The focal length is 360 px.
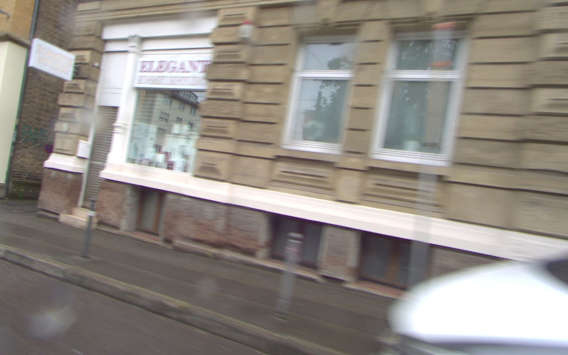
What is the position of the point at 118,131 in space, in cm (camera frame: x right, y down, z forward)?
(-379, -101, 801)

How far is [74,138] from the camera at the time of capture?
331 inches

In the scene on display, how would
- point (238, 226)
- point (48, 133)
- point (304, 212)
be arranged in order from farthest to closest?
point (48, 133)
point (238, 226)
point (304, 212)

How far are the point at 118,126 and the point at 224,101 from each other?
2885 mm

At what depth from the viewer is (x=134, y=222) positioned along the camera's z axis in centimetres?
789

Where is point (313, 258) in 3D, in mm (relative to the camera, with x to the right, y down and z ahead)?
(511, 1372, 6302)

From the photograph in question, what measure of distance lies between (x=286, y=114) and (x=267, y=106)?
1.25 feet

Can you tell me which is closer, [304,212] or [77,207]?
[304,212]

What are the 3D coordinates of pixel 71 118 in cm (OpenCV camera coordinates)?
(-516, -137, 847)

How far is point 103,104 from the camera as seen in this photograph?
861cm

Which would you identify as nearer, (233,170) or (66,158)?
(233,170)

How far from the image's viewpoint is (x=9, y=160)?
414 inches

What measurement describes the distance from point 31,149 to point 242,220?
28.9 feet

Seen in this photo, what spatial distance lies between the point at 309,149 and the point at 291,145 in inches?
13.5

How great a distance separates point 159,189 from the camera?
7.25 m

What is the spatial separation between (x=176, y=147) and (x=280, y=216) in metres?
3.10

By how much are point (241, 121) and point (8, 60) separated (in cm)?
841

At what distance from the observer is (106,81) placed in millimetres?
8651

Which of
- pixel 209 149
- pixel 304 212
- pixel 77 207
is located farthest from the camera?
pixel 77 207

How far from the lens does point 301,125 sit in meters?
6.77

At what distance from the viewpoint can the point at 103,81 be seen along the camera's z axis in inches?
343

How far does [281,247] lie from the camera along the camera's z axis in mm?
6573

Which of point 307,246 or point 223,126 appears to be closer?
point 307,246
